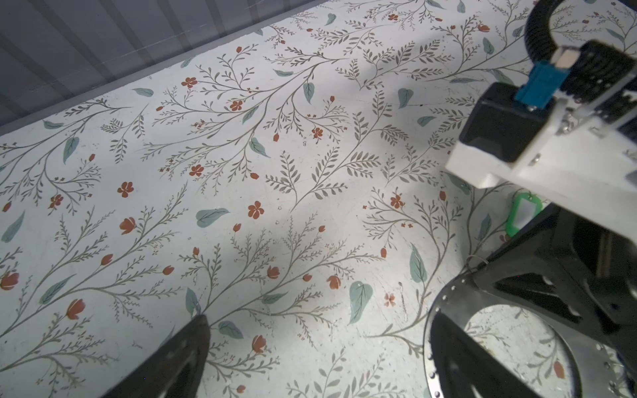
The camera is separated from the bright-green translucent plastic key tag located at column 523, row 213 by 21.4 centimetres.
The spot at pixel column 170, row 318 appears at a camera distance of 19.2 centimetres.
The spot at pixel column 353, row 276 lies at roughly 20.2 centimetres from the camera.
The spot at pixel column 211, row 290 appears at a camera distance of 20.0 centimetres.
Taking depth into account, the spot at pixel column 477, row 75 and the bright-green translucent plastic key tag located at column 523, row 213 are 17.7 centimetres apart.
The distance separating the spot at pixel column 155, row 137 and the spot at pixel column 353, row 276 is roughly 26.4 centimetres.
